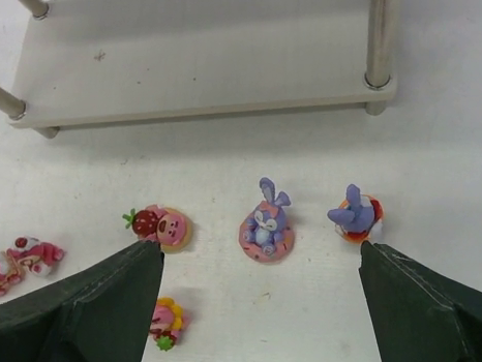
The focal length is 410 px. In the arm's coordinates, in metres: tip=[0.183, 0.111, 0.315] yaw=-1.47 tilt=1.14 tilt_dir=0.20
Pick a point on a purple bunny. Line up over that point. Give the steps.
Purple bunny: at (267, 221)
Spot straight below the gripper: (316, 270)
Offset right in the picture ~ -0.048 m
Offset up in the picture ~ 0.049 m
Picture right, in the arm's axes = (cos(yaw), sin(yaw)) = (cos(-1.47), sin(-1.47)) = (0.101, -0.995)
Picture up, in the arm's axes = (-sin(yaw), cos(yaw)) = (0.995, 0.101)
Move = offset right * picture right + offset up * picture up = -0.048 * (0.101, -0.995) + 0.049 * (0.995, 0.101) = (0.044, 0.053) m
New position = tip + move = (0.183, 0.111) + (0.044, 0.053) = (0.227, 0.164) m
Length of the move = sqrt(0.044**2 + 0.053**2) = 0.069 m
Lined up before moving (within 0.02 m)? 0.069 >= 0.02, so no
